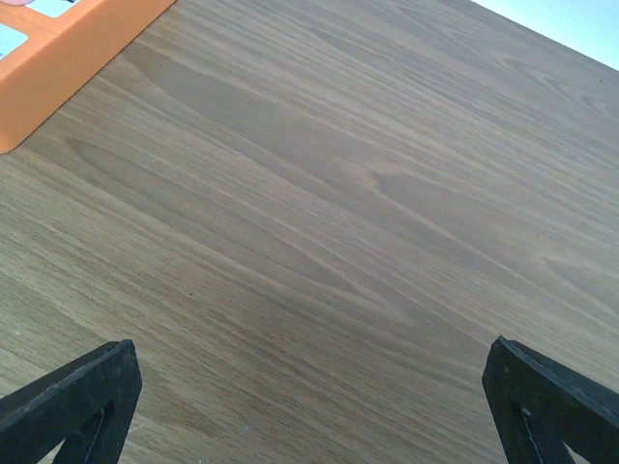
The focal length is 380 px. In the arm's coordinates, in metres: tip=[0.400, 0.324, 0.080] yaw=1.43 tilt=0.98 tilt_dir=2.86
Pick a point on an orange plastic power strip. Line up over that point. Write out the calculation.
Orange plastic power strip: at (56, 43)
Where the gripper would land: (280, 393)
Gap right in the picture ≈ -0.115 m
Gap up in the picture ≈ 0.147 m
Picture right, in the arm's axes = (cos(yaw), sin(yaw)) = (cos(1.43), sin(1.43)) = (0.140, 0.990)
Picture up, in the arm's axes = (-sin(yaw), cos(yaw)) = (-0.990, 0.140)
Move = gap right × picture right + gap up × picture up = -0.115 × (0.140, 0.990) + 0.147 × (-0.990, 0.140) = (-0.162, -0.093) m
New position = tip + move = (0.400, 0.324) + (-0.162, -0.093) = (0.238, 0.231) m
Distance to move = √((-0.162)² + (-0.093)²) = 0.187 m
Lined up before moving (within 0.02 m)? 0.187 ≥ 0.02, so no
